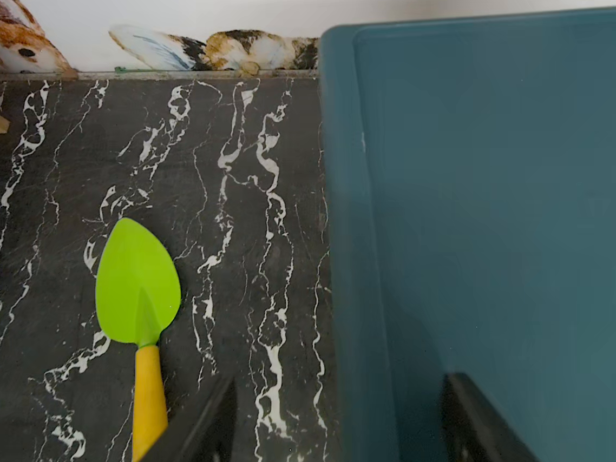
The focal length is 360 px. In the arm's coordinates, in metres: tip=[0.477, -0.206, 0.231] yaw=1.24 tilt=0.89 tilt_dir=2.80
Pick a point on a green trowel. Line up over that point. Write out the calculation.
Green trowel: pixel (139, 286)
Going straight down, the gripper lands at: (340, 392)
Gap right in the picture ~ -0.174 m
Gap up in the picture ~ 0.066 m
Picture right, in the arm's axes = (cos(yaw), sin(yaw)) = (cos(1.24), sin(1.24)) = (0.325, 0.946)
Picture up, in the arm's axes = (-sin(yaw), cos(yaw)) = (-0.946, 0.325)
Move = gap right * picture right + gap up * picture up = -0.174 * (0.325, 0.946) + 0.066 * (-0.946, 0.325) = (-0.119, -0.143) m
New position = tip + move = (0.477, -0.206) + (-0.119, -0.143) = (0.358, -0.349) m
Distance to move = sqrt((-0.119)**2 + (-0.143)**2) = 0.186 m
Lined up before moving (within 0.02 m)? 0.186 >= 0.02, so no
